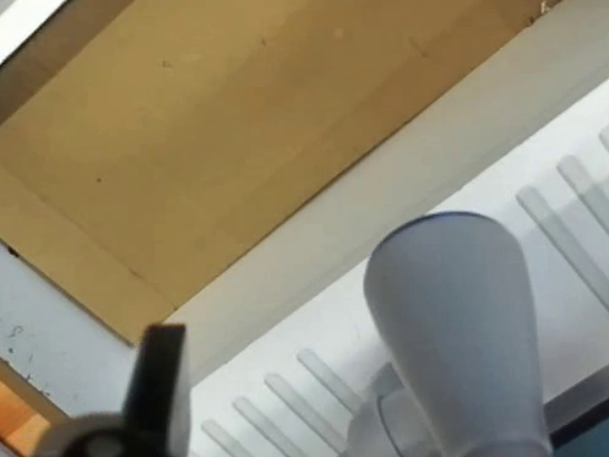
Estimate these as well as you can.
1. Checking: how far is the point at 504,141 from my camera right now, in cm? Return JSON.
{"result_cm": 35.6}
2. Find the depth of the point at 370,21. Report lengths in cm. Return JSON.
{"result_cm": 42.1}
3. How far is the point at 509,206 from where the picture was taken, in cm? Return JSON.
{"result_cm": 35.2}
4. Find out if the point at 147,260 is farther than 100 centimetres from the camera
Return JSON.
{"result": false}
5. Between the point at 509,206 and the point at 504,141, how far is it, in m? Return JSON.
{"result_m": 0.026}
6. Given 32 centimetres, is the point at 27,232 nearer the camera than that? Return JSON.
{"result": false}
